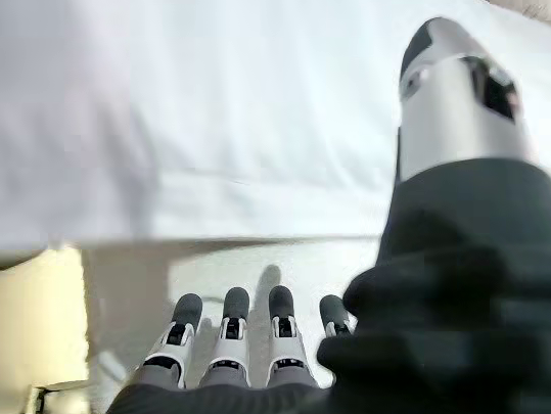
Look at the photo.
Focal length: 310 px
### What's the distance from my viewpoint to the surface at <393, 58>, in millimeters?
453 millimeters.

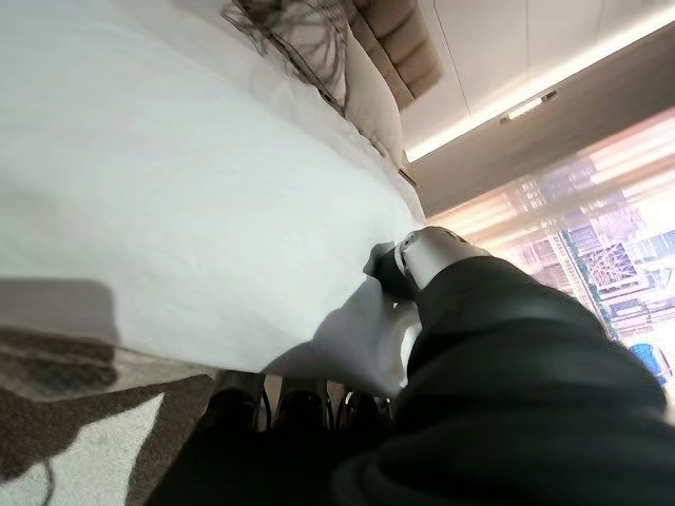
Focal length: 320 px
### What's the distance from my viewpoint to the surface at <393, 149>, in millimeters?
1570 millimeters.

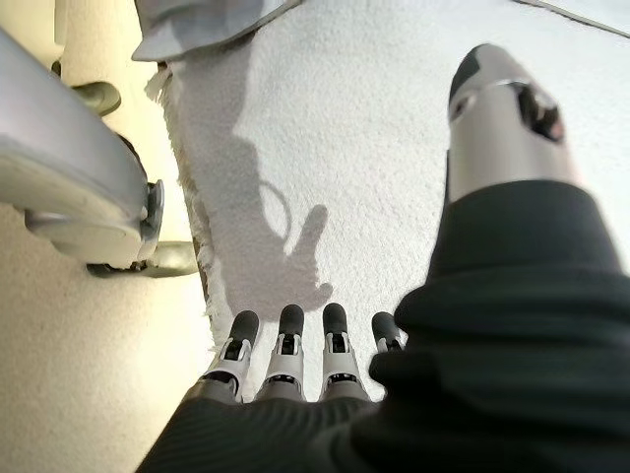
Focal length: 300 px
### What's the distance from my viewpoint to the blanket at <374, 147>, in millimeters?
288 millimeters.

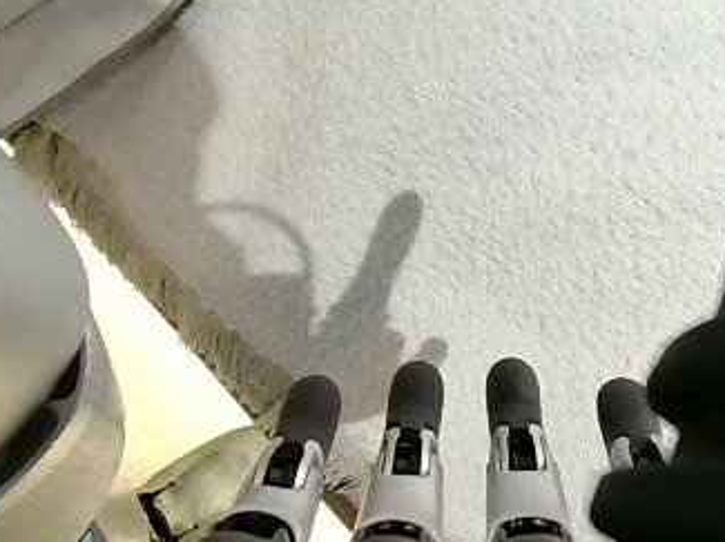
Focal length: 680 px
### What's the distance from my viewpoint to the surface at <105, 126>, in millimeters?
370 millimeters.

